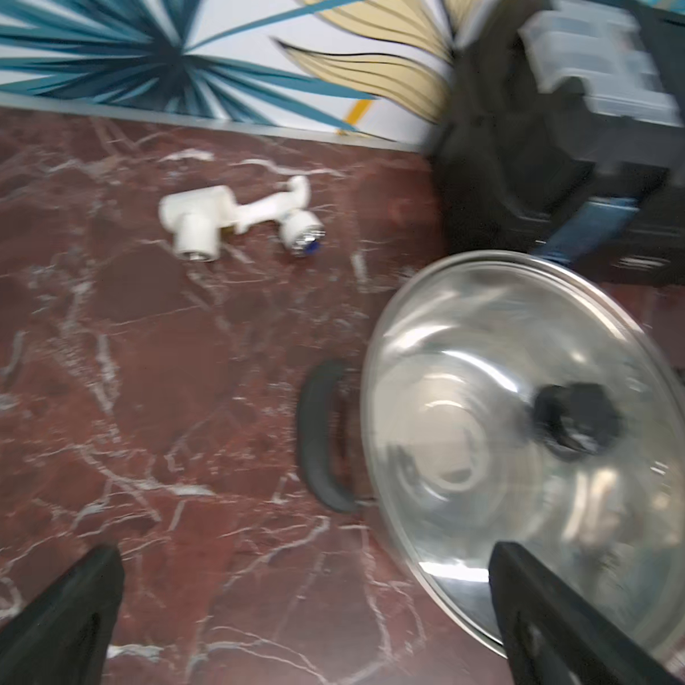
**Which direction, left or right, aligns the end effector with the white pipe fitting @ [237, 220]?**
It's left for the white pipe fitting @ [237, 220].

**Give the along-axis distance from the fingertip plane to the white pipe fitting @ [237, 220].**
32cm ahead.

